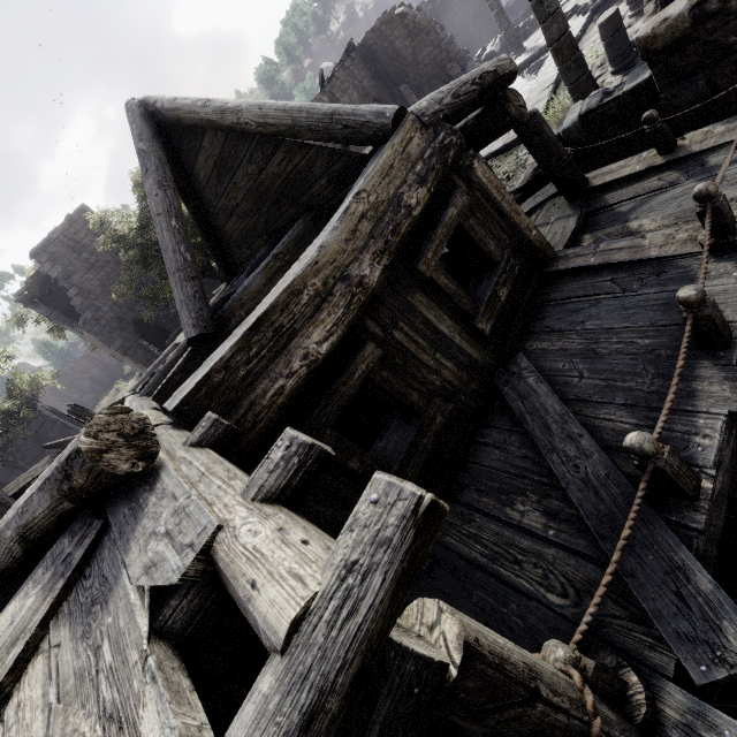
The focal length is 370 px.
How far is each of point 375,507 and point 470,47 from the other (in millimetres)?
42129

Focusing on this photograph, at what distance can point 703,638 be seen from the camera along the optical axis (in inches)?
94.1

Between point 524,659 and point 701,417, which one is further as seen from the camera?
point 701,417

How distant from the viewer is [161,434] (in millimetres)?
2891

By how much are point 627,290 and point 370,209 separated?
3313 mm

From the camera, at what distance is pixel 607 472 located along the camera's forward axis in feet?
11.0

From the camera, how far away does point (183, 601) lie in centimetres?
172

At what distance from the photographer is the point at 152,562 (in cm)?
182

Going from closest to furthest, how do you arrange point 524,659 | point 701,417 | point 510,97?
point 524,659
point 701,417
point 510,97

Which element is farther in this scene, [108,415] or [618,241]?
[618,241]

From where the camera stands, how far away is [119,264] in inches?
869

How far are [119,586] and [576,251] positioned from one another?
6.34 m

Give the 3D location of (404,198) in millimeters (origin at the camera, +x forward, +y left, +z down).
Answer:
(4246, -418, -1957)

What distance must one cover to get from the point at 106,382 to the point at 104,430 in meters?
58.8

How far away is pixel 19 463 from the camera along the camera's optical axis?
15.2 metres

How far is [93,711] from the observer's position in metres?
1.46

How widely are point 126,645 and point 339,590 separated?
1103mm

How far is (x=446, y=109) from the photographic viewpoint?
471 cm

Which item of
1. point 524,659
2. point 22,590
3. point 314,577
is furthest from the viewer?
point 22,590

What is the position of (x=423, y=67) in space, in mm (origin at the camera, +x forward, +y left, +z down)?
(25750, -3822, -21043)

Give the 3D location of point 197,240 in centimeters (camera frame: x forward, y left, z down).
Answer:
(1672, 776, -583)

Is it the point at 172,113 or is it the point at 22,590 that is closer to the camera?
the point at 22,590

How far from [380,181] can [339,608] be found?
4160 millimetres
